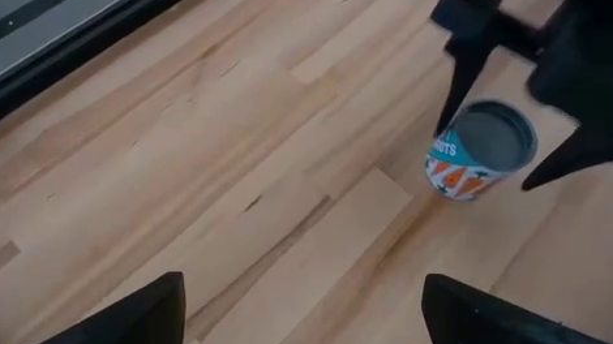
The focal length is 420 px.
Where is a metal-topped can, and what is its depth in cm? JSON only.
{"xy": [483, 149], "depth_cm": 32.1}
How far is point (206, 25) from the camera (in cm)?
41.0
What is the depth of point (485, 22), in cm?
25.2
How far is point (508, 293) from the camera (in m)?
0.340
